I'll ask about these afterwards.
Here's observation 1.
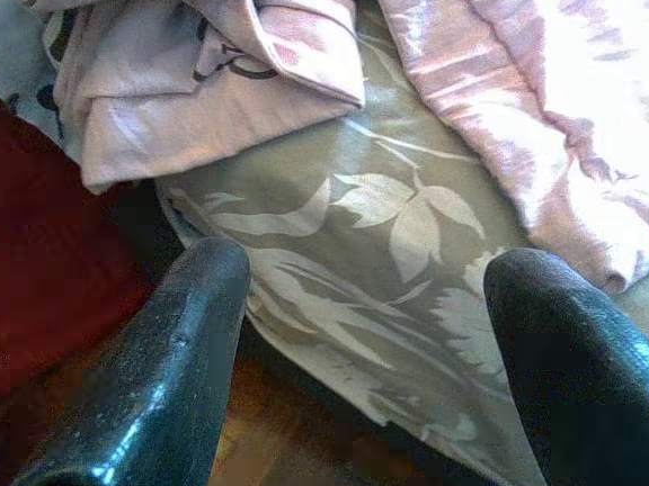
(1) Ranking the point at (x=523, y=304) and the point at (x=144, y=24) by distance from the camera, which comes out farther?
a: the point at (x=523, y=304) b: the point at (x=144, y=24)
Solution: b
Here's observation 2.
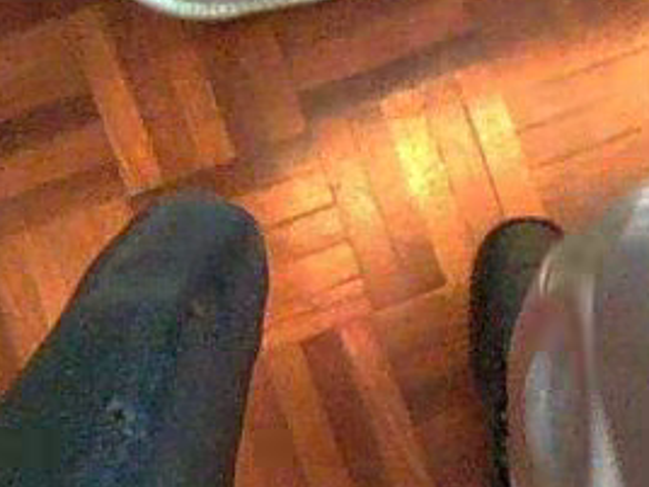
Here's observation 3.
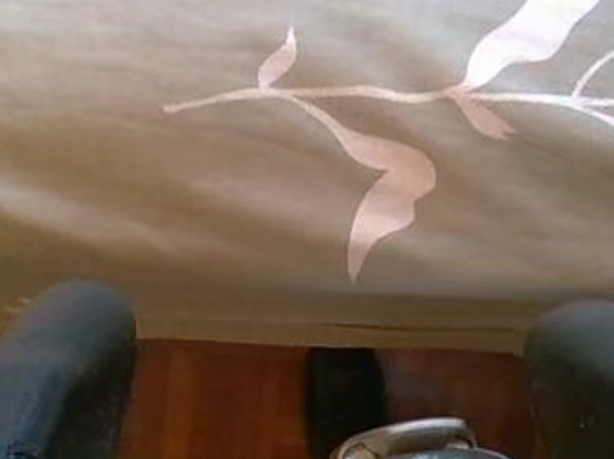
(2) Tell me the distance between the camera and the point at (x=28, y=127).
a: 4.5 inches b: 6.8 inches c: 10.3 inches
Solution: c
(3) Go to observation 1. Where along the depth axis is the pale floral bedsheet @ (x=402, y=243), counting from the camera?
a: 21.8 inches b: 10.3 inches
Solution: b
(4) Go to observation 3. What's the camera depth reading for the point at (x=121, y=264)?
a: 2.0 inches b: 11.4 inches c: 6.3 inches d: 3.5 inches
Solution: b
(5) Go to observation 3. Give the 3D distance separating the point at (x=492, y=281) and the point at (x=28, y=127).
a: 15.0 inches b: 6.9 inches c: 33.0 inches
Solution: b
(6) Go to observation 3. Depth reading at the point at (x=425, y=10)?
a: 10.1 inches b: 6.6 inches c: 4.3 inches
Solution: a
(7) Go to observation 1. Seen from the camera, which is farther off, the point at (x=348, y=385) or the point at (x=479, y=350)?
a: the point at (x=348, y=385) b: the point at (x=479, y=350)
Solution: a
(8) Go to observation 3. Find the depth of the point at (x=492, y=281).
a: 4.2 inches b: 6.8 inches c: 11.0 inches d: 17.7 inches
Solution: c
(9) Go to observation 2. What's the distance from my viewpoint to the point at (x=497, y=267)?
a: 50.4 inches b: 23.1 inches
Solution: b
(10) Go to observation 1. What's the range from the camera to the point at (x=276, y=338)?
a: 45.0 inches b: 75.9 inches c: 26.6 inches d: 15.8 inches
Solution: d
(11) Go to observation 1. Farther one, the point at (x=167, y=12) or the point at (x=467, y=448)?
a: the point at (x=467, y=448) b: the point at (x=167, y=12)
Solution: a
